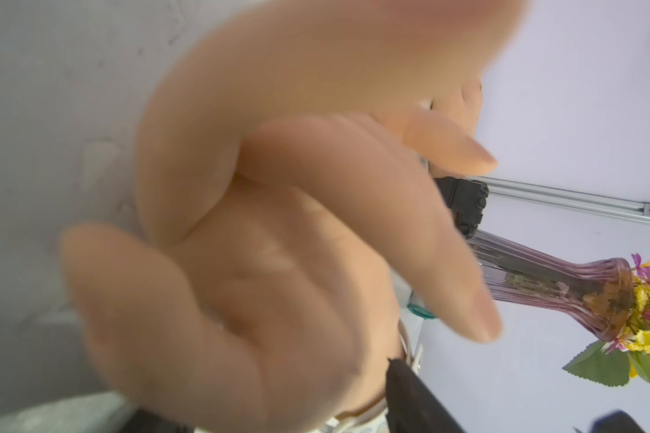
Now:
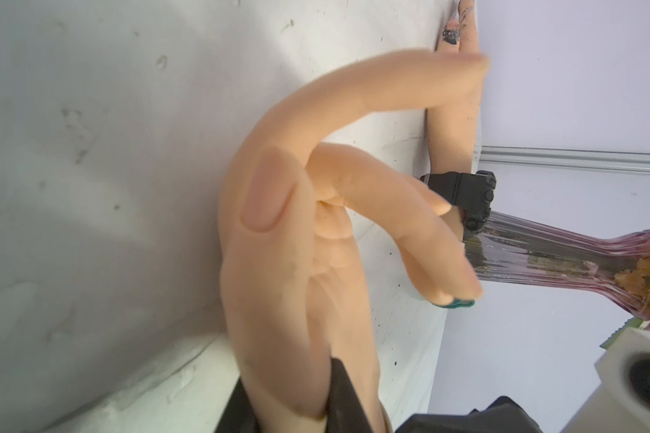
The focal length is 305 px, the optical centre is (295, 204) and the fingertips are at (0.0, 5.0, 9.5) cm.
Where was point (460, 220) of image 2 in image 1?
[454, 223]
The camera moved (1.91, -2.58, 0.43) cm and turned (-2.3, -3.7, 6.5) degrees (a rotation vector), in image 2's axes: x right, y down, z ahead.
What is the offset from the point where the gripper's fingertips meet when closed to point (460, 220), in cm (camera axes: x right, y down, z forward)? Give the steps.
Same point in image 1: (454, 223)
Lens distortion: small
With the camera's turn undone = (454, 223) rotated by (2.3, 3.7, -6.5) degrees = (480, 191)
Shift in y = 191 − 220 = -29 px
Pixels from centre = 191 − 204 = -13 px
Depth = (focal length × move down − pixels from centre × move ahead) ÷ shift = (305 × (-2.58) − (-13) × 0.43) ÷ (-29) = (-786.9 − (-5.59)) ÷ (-29) = -781.31 ÷ (-29) = 26.9 cm
Right of the camera ≈ 14.7 cm
Down from the camera ≈ 1.3 cm
From the fingertips = (right, down, depth) − fingertips = (14.7, 1.3, 26.9) − (0.0, 5.0, 9.5) = (14.7, -3.7, 17.4) cm
If I closed now, would that point be between the fingertips? no
